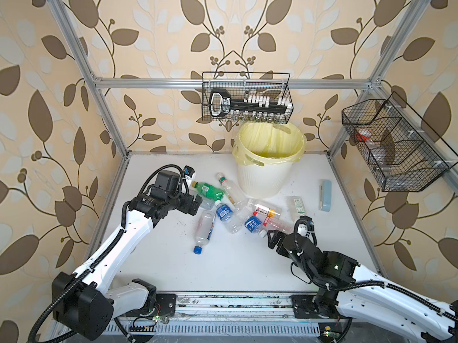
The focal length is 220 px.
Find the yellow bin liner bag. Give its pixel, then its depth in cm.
(261, 144), 106.0 cm
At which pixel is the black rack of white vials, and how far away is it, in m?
(268, 108), 0.831 m
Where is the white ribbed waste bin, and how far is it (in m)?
(263, 182), 0.929 m
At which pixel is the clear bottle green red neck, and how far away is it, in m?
(231, 190), 1.026 m
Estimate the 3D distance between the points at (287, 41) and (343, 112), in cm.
34.9
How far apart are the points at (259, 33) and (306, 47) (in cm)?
19.3
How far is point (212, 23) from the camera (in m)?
0.780
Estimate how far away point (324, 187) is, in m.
1.013
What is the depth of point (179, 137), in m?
1.174
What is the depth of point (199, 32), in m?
0.799
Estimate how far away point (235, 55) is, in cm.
85.6
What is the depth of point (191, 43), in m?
0.828
